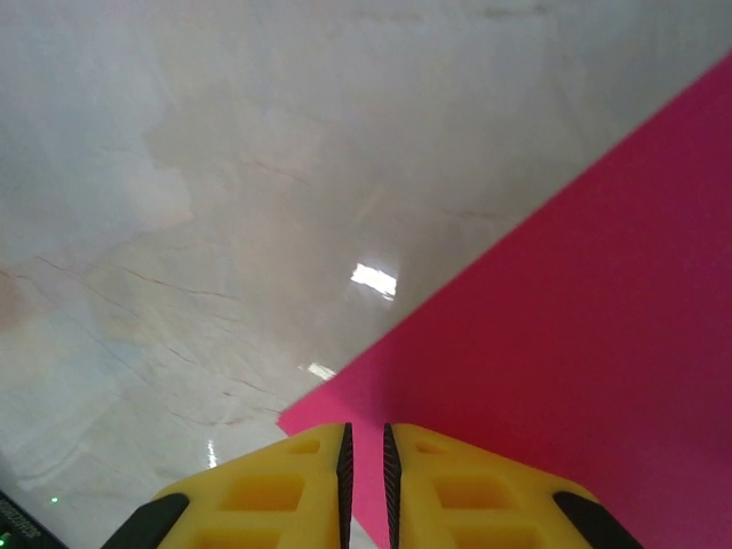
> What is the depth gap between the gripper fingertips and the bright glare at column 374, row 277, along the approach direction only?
In the pointing direction, the distance still to close between the jaws and the bright glare at column 374, row 277 is 0.7 centimeters.
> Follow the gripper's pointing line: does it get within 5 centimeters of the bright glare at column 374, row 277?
yes
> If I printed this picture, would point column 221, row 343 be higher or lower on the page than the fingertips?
In the picture, point column 221, row 343 appears higher than the fingertips.
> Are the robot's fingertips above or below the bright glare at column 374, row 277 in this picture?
The robot's fingertips appear below the bright glare at column 374, row 277 in the picture.
